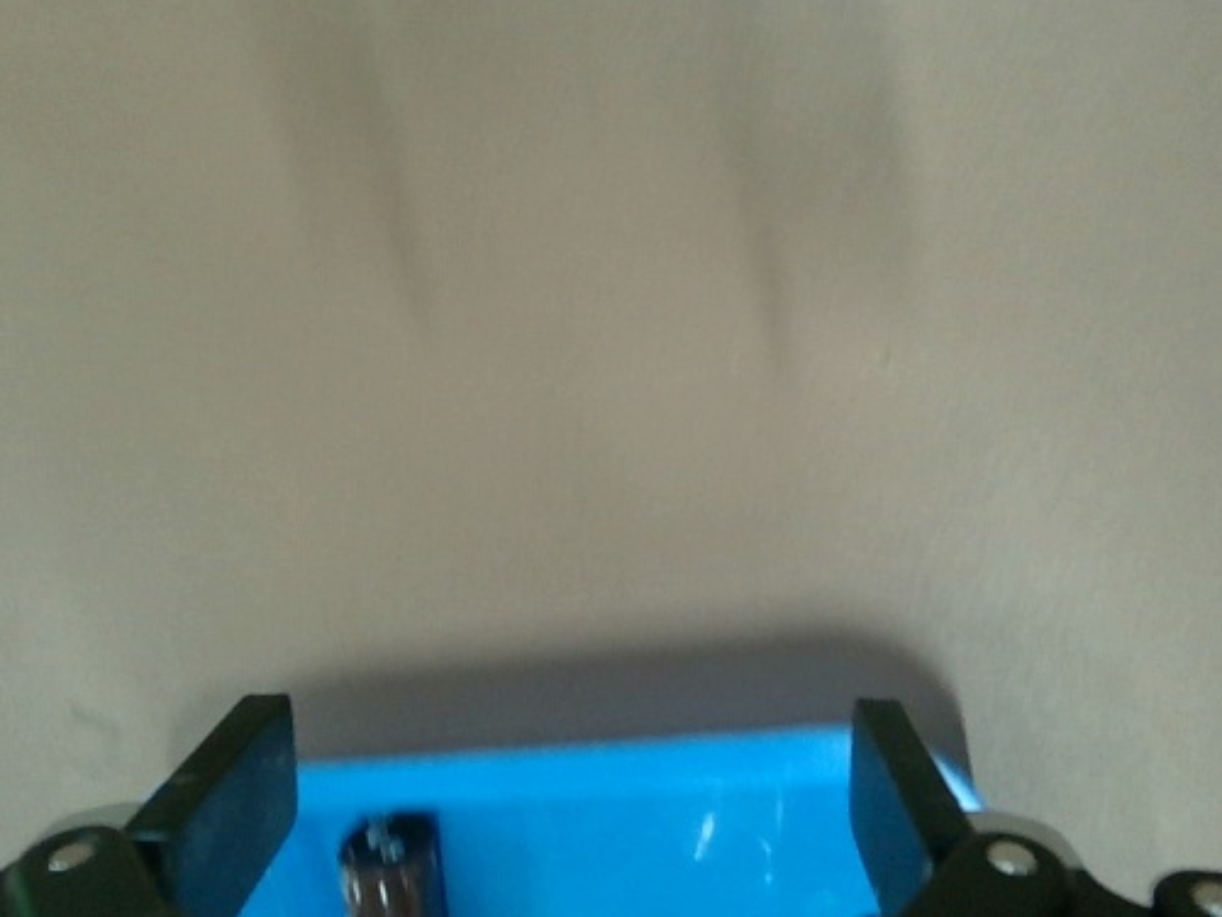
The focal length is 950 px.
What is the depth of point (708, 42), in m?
0.235
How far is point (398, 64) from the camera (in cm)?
25.3
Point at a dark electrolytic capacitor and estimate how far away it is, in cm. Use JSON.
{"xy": [393, 884], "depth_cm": 28.9}
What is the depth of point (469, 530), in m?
0.281
